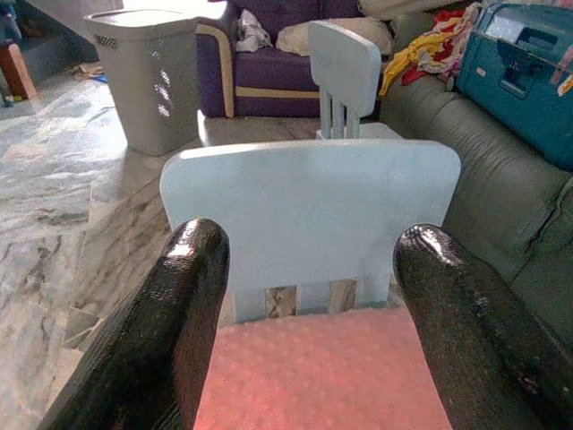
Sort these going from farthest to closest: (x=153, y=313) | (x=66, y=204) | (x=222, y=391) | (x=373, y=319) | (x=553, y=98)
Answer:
(x=66, y=204) → (x=553, y=98) → (x=373, y=319) → (x=222, y=391) → (x=153, y=313)

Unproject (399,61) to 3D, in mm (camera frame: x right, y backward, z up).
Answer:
(463, -1537, 649)

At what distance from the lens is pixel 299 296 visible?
1.730 feet

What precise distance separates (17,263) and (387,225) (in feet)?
3.945

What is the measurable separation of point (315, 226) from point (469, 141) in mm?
803

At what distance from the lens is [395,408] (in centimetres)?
37.3

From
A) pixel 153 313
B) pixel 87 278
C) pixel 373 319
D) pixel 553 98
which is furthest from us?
pixel 87 278

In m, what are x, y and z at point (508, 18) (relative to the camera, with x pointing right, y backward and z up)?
(0.602, -1.001, 0.541)

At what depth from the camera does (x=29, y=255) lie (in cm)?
117.6

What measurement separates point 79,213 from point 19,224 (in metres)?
0.192

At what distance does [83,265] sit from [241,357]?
37.15 inches

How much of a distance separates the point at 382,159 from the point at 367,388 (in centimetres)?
25.9

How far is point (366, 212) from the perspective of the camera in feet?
1.521

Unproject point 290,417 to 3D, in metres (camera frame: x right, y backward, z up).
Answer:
(0.000, -0.362, -0.202)

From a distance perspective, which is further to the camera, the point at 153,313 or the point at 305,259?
the point at 305,259

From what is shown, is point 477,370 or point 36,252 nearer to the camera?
point 477,370

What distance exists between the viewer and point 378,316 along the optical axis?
1.567 feet

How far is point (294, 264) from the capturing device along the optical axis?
47.8 centimetres

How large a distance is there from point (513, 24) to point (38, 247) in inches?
62.45

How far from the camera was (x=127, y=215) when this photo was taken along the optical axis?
53.42 inches

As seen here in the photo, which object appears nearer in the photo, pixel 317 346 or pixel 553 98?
pixel 317 346

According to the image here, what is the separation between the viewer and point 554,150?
83.8cm

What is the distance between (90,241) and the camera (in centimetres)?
124.0
